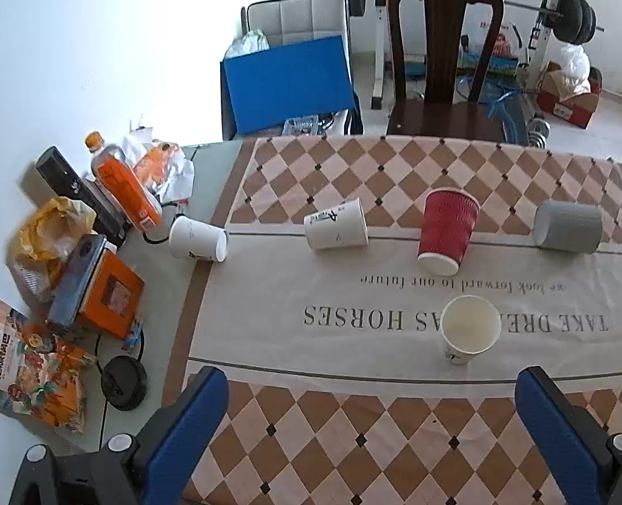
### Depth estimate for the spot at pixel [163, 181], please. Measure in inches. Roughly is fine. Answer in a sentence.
Relative to the camera, the spot at pixel [163, 181] sits at a depth of 28 in.

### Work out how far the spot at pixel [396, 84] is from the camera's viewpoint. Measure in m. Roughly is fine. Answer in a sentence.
Along the camera's viewing axis, the spot at pixel [396, 84] is 1.24 m out.

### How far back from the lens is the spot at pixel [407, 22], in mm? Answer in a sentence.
Relative to the camera, the spot at pixel [407, 22] sits at a depth of 1941 mm.

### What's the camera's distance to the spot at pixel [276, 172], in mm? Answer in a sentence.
The camera is separated from the spot at pixel [276, 172] by 689 mm.

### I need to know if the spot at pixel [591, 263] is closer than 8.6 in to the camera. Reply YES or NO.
NO

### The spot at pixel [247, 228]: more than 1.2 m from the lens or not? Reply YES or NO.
NO

